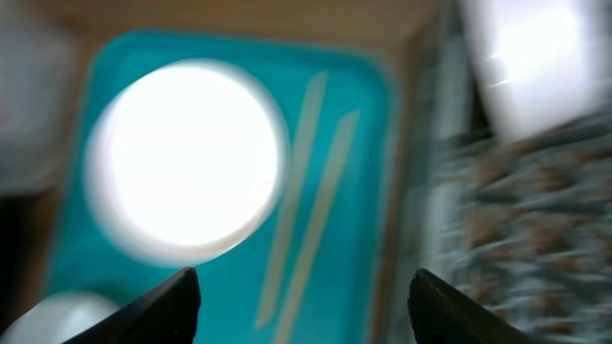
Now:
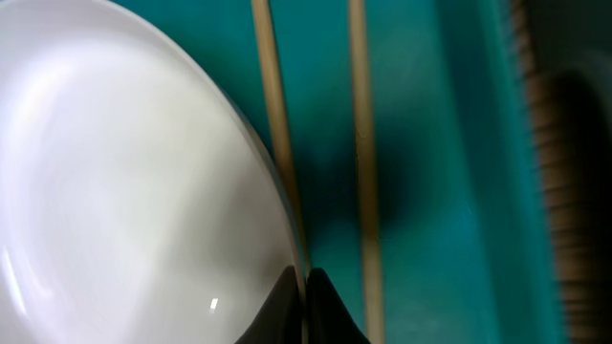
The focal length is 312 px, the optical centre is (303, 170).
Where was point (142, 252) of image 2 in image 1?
[216, 199]
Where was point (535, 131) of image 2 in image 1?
[390, 209]
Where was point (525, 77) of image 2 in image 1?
[392, 189]
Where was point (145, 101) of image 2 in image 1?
[248, 137]
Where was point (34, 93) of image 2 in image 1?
[198, 111]
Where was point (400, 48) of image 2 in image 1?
[356, 160]
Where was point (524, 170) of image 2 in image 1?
[380, 220]
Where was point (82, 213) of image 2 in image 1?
[194, 171]
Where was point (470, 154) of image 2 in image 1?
[366, 209]
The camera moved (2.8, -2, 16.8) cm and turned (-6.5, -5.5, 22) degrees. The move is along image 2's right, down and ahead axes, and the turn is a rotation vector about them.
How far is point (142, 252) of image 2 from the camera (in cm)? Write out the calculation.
In image 1: (216, 199)
Lens distortion: small
With the camera's turn undone = (216, 199) rotated by (6.5, 5.5, -22) degrees = (257, 188)
Shift in x = 257 - 142 = 115 px
Pixels from centre = 257 - 303 = -46 px
Depth = (focal length · move right - pixels from centre · move ahead) / shift = (312 · 2.8 - (-46) · 16.8) / 115 = (873.6 - (-772.8)) / 115 = 1646.4 / 115 = 14.3 cm
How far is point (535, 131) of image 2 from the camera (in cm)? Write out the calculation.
In image 1: (390, 209)
Lens distortion: small
With the camera's turn undone = (390, 209) rotated by (6.5, 5.5, -22) degrees = (424, 133)
Shift in x = 424 - 535 = -111 px
Pixels from centre = 424 - 303 = 121 px
Depth = (focal length · move right - pixels from centre · move ahead) / shift = (312 · 2.8 - 121 · 16.8) / (-111) = (873.6 - 2032.8) / (-111) = -1159.2 / (-111) = 10.4 cm
